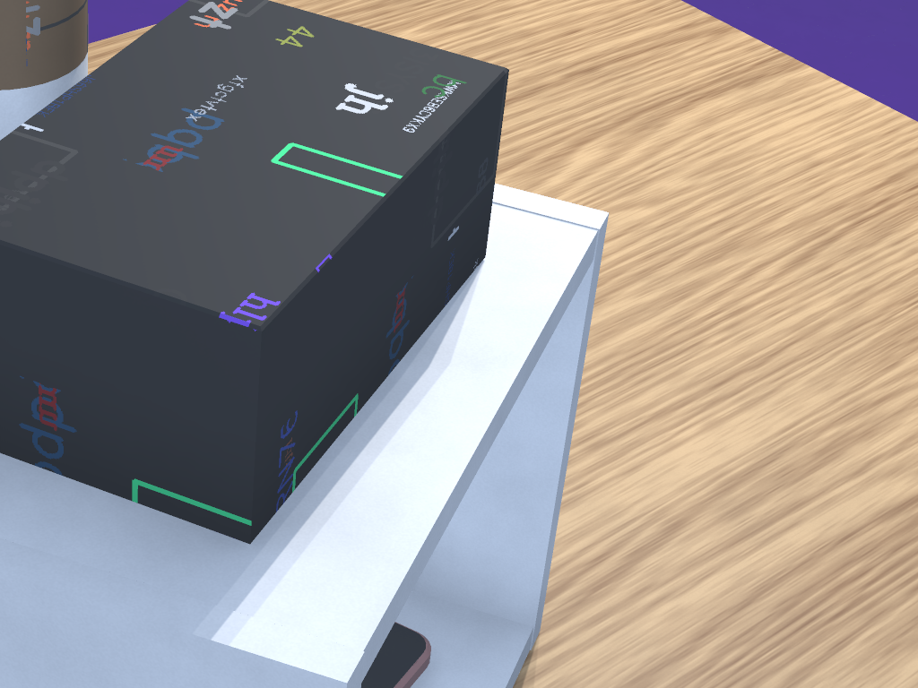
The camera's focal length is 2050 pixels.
For pixel column 867, row 655 and pixel column 350, row 79, whose distance to the camera is larger? Pixel column 867, row 655 is more distant.
Does pixel column 273, row 482 sit beyond the 9 in mark from the camera? Reply YES or NO. YES
Estimate depth: pixel column 324, row 25. Roughly is fine. Approximately 24 in.
